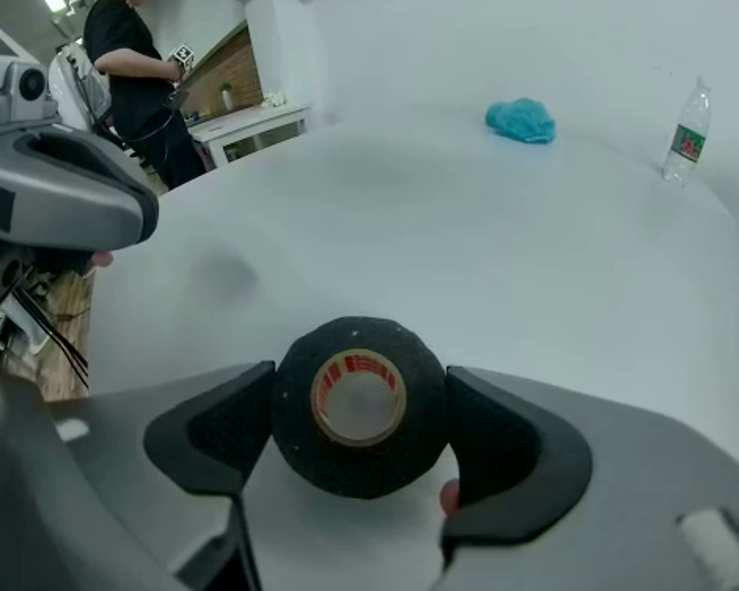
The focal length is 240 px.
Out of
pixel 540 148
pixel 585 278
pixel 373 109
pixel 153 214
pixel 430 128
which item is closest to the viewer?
pixel 153 214

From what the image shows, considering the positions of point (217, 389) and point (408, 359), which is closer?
point (217, 389)

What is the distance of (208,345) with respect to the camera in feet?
0.49

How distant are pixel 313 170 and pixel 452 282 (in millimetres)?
278

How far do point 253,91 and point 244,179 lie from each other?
6.656ft

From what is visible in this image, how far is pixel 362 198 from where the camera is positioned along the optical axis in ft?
0.83

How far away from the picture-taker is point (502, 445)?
7.4 centimetres

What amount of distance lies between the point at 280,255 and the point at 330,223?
5.9 cm

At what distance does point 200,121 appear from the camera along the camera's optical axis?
4.614 feet

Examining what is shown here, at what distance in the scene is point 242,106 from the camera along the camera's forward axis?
1639 mm

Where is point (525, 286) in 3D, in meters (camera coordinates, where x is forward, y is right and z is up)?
(0.157, 0.113, 0.003)

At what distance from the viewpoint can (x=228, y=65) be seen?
1.36 metres

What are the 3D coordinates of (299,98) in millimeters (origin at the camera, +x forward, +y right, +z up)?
(1023, -395, 1092)

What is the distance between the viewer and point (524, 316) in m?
0.14

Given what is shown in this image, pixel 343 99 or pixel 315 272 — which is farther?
pixel 343 99

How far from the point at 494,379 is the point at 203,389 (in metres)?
0.11

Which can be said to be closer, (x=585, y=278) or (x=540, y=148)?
(x=585, y=278)

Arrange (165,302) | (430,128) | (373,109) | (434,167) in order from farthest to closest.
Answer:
(373,109) > (430,128) > (434,167) > (165,302)

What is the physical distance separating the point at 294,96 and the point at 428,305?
57.24 inches

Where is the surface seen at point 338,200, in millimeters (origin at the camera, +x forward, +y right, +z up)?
(254, -35, 108)

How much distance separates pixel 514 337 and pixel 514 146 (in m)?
0.39

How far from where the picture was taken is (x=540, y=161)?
29.4cm

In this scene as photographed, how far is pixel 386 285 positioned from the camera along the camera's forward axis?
172 millimetres
